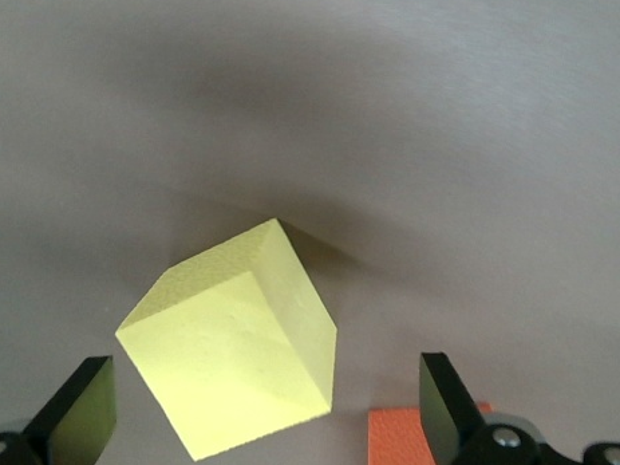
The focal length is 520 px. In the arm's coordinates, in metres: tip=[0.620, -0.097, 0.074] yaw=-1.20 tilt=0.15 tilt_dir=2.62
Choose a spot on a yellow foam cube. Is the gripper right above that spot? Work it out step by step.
Yellow foam cube: at (232, 337)
Where the gripper would land: (277, 331)
Error right in the image ≈ -0.016 m
Error up in the image ≈ -0.003 m
Image right, in the arm's axes = (cos(yaw), sin(yaw)) = (cos(-1.20), sin(-1.20)) = (0.362, -0.932)
Image up, in the arm's axes = (-sin(yaw), cos(yaw)) = (0.932, 0.362)
Move = error right × image right + error up × image up = -0.016 × (0.362, -0.932) + (-0.003) × (0.932, 0.362) = (-0.009, 0.014) m
Target = tip + move = (0.620, -0.097) + (-0.009, 0.014) = (0.611, -0.083) m
Length of the move = √((-0.009)² + 0.014²) = 0.017 m
Lined up (within 0.02 m)? 0.017 < 0.02, so yes
